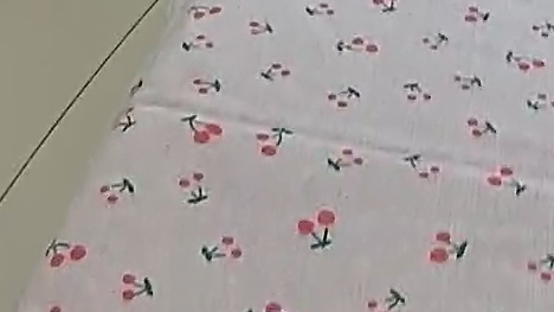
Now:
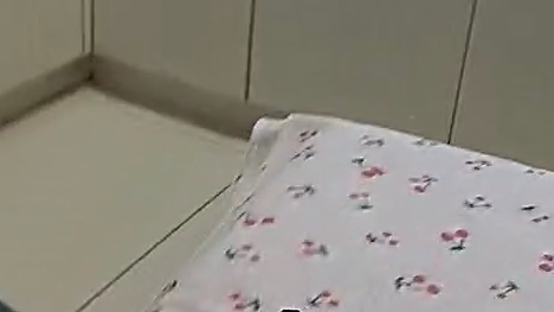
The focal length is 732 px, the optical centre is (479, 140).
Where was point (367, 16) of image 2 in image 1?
out of view
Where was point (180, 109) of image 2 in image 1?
out of view
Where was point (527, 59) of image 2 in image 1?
out of view
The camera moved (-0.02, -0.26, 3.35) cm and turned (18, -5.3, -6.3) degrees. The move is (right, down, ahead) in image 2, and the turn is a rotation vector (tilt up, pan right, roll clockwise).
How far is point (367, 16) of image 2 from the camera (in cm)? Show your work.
Same point in image 1: out of view, so can't triangulate
Depth by eye ≈ 111.0 cm
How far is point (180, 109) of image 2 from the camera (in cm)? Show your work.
Same point in image 1: out of view, so can't triangulate
Depth by eye ≈ 127.9 cm
